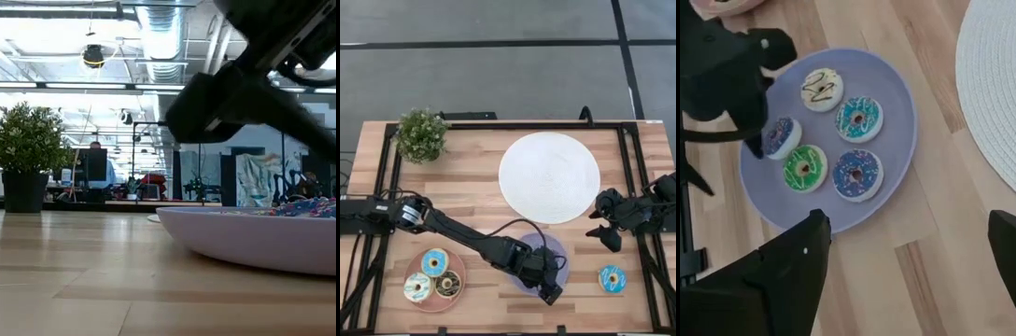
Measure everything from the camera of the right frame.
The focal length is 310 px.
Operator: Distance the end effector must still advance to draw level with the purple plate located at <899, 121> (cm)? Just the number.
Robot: 19.4
